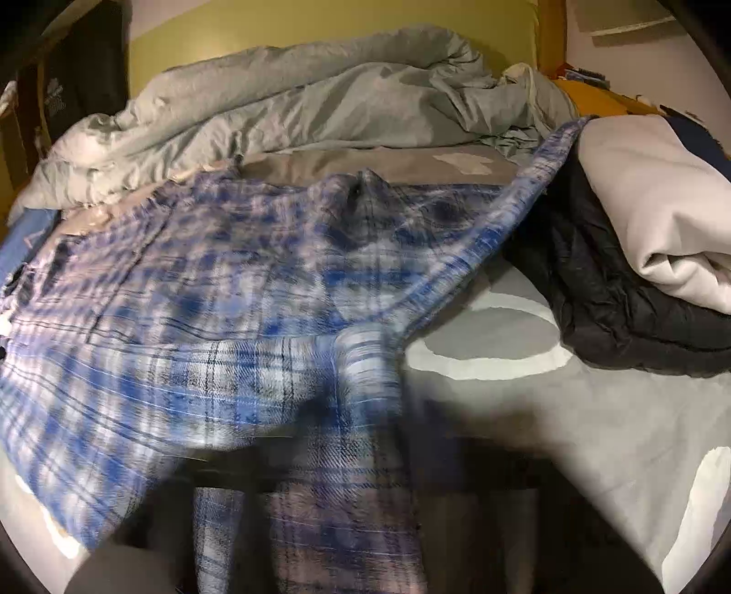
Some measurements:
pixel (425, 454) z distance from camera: 4 inches
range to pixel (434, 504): 4 inches
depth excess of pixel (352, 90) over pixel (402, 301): 10 inches
